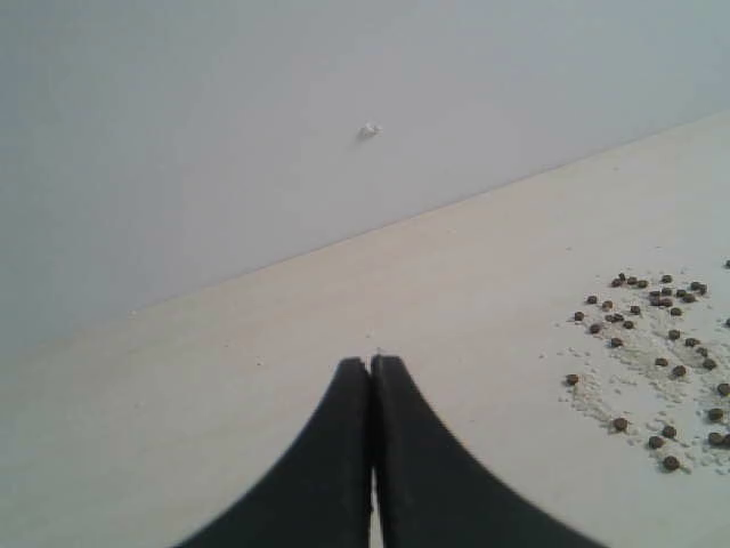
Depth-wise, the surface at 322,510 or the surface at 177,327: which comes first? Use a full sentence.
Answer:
Of the two, the surface at 322,510 and the surface at 177,327, the one nearest the camera is the surface at 322,510.
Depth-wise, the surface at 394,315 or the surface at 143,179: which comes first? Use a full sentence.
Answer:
Of the two, the surface at 394,315 and the surface at 143,179, the one nearest the camera is the surface at 394,315.
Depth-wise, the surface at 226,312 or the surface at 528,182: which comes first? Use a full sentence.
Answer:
Of the two, the surface at 226,312 and the surface at 528,182, the one nearest the camera is the surface at 226,312.
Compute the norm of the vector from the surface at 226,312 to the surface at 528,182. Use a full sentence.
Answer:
Between the surface at 226,312 and the surface at 528,182, the distance is 0.409 meters.
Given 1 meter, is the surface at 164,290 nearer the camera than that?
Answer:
Yes
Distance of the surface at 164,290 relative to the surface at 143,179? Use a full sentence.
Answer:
A string stretched from the surface at 143,179 to the surface at 164,290 would measure 0.139 meters.
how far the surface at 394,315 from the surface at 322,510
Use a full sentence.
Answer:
The real-world distance between the surface at 394,315 and the surface at 322,510 is approximately 0.467 meters.
